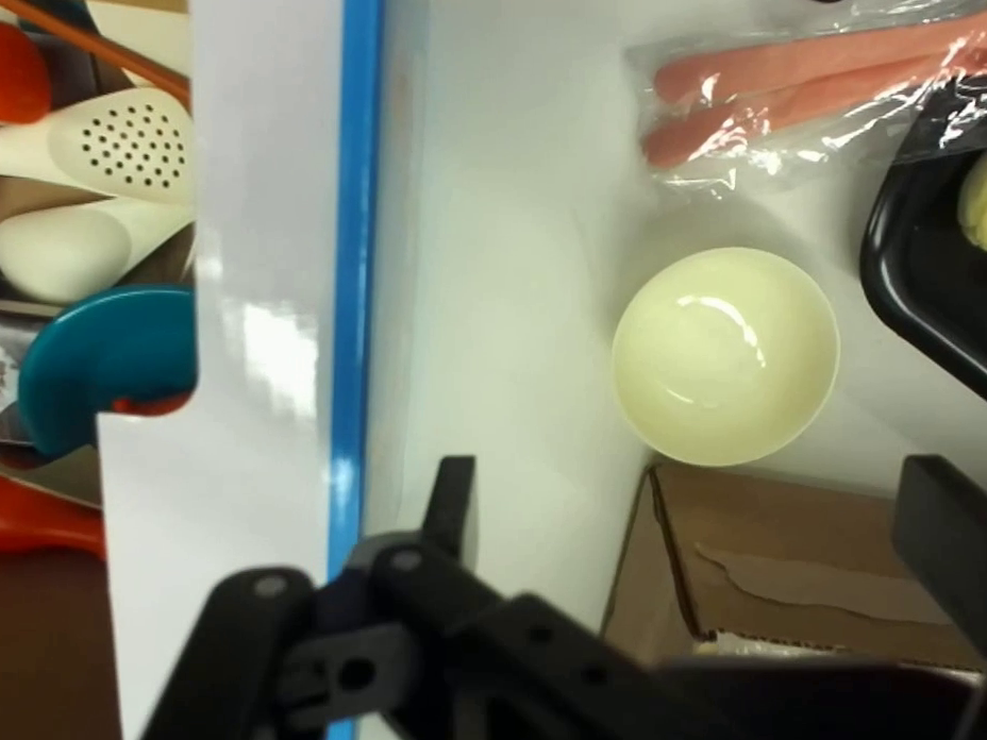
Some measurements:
(1) With the gripper opened to 100 mm, will the bowl @ x=725, y=354 fit between the fingers?
Solution: yep
(2) How far apart are the bowl @ x=725, y=354 and the box @ x=758, y=559 in real space, point to point? Roughly is fine.
Solution: 84 mm
